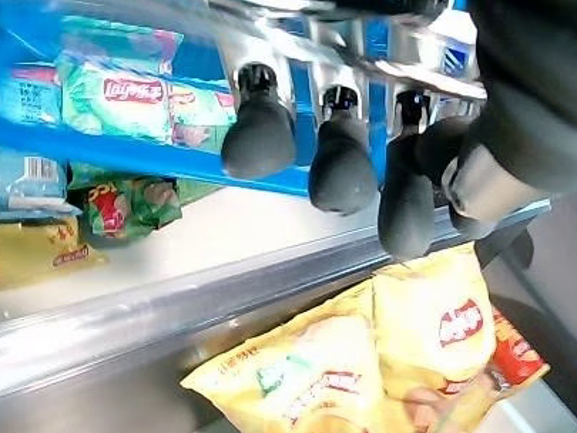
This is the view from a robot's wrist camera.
How far is pixel (386,314) from me, looking through this camera?
1) 44.8 centimetres
2) 24.6 centimetres
3) 81.7 centimetres
-> 1
Pixel (64,349) vs pixel (386,43): how much deeper into the scene is the first?
1) 8.8 centimetres
2) 15.1 centimetres
3) 5.1 centimetres
4) 26.0 centimetres
-> 2
Check which of pixel (338,161) and pixel (309,255) is farther from the camera.
1) pixel (309,255)
2) pixel (338,161)
-> 1
Tell me the distance from the camera to pixel (304,358).
1) 79.0 centimetres
2) 38.8 centimetres
-> 2
